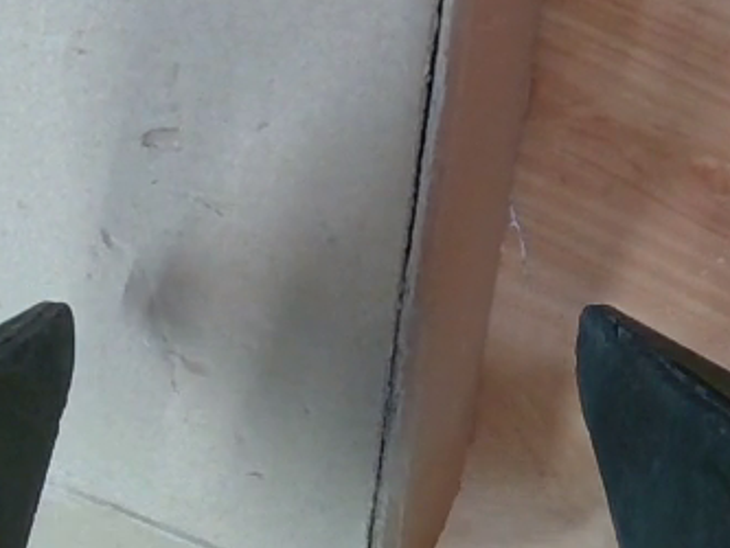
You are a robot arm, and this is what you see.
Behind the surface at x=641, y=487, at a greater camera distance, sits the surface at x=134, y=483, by 5.0 cm.
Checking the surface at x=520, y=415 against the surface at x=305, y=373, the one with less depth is the surface at x=305, y=373.
